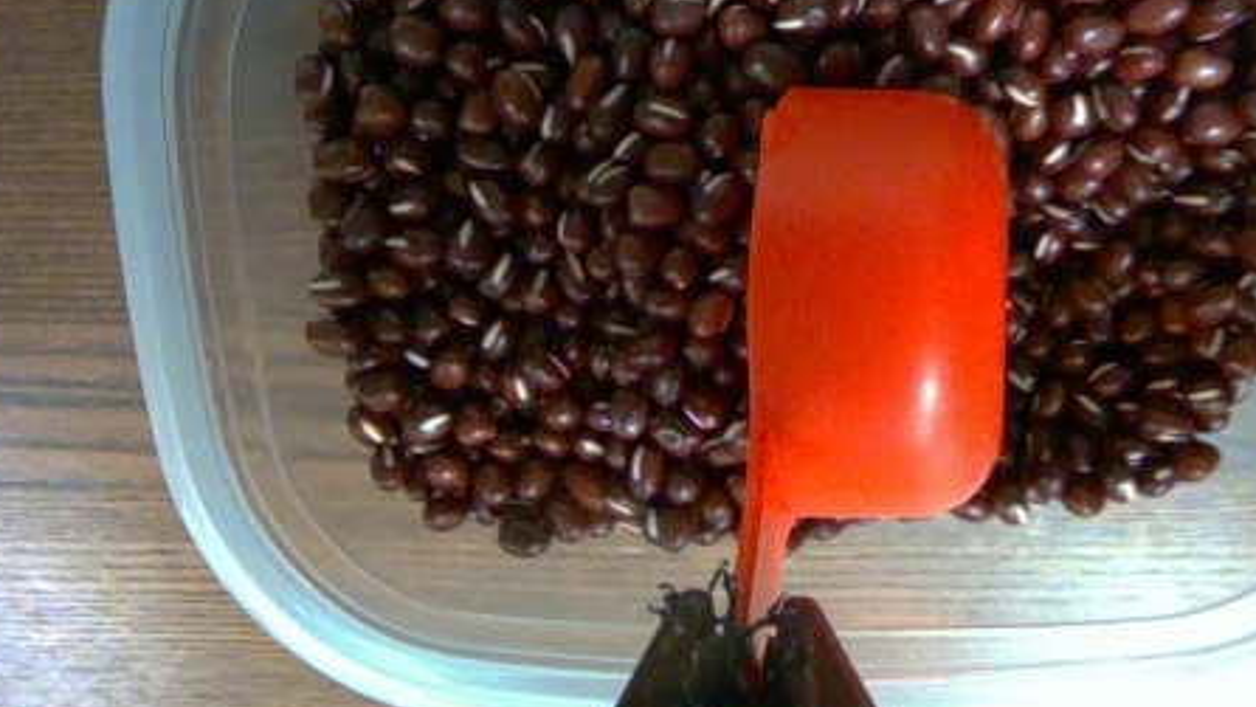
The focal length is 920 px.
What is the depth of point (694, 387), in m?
0.133
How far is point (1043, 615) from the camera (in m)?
0.185
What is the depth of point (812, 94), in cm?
11.4
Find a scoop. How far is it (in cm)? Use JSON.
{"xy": [877, 221], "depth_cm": 10.3}
